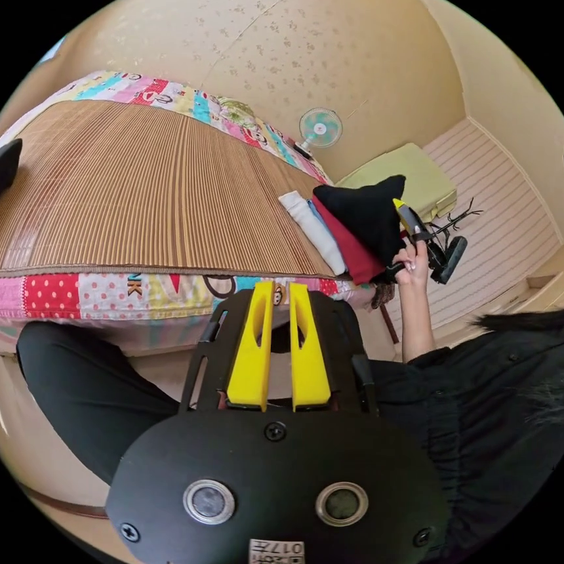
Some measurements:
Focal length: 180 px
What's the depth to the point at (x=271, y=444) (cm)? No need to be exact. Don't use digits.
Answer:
four centimetres
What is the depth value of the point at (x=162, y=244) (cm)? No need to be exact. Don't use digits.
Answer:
thirty-one centimetres
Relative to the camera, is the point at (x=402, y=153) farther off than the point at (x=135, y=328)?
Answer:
yes
